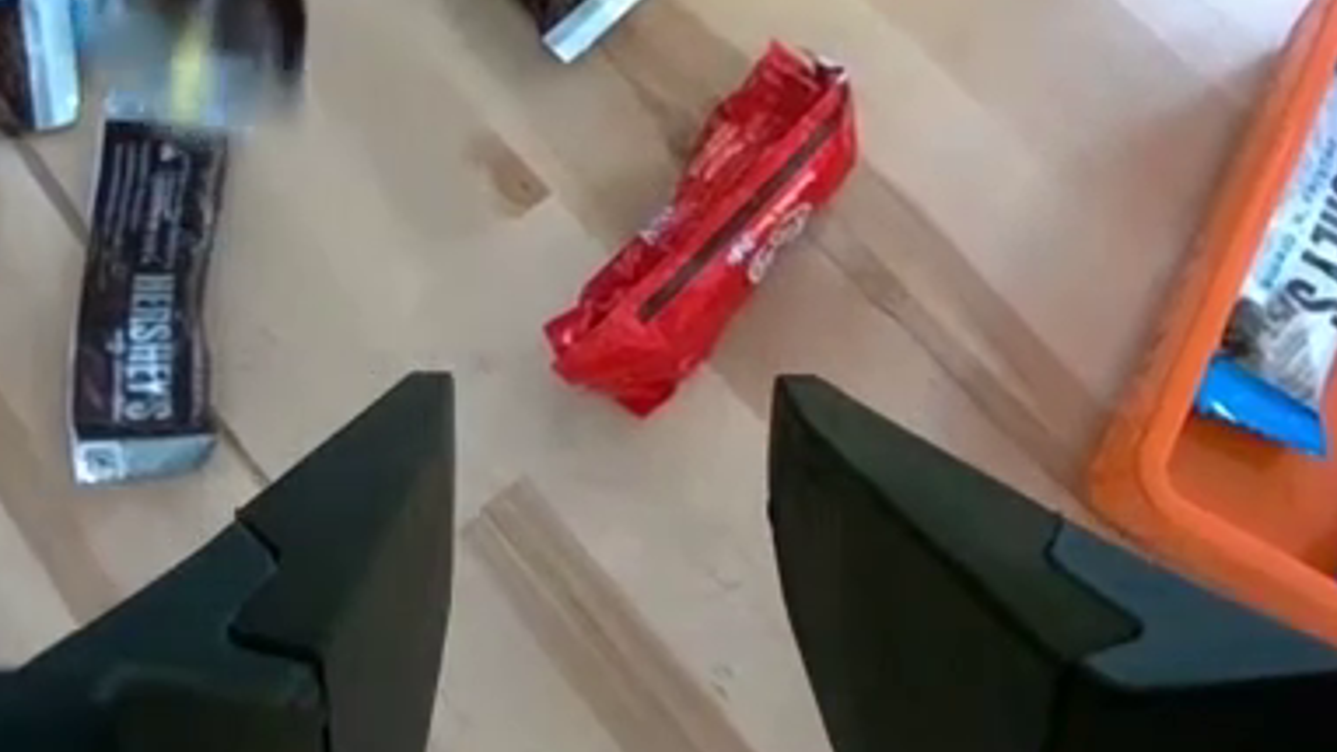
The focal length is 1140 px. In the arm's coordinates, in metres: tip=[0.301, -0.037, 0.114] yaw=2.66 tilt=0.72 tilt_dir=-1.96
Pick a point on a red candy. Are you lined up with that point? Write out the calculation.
Red candy: at (708, 271)
Going straight down, the gripper lands at: (636, 559)
Gap right in the image: about 0.016 m
Gap up in the image: about 0.052 m
Image right, in the arm's axes = (cos(yaw), sin(yaw)) = (cos(2.66), sin(2.66)) = (-0.886, 0.463)
Image up, in the arm's axes = (-sin(yaw), cos(yaw)) = (-0.463, -0.886)
Move = gap right * image right + gap up * image up = 0.016 * (-0.886, 0.463) + 0.052 * (-0.463, -0.886) = (-0.038, -0.039) m
Target = tip + move = (0.301, -0.037) + (-0.038, -0.039) = (0.263, -0.076) m
Distance to move = sqrt((-0.038)^2 + (-0.039)^2) = 0.054 m
Lined up (within 0.02 m)? 0.054 >= 0.02, so no
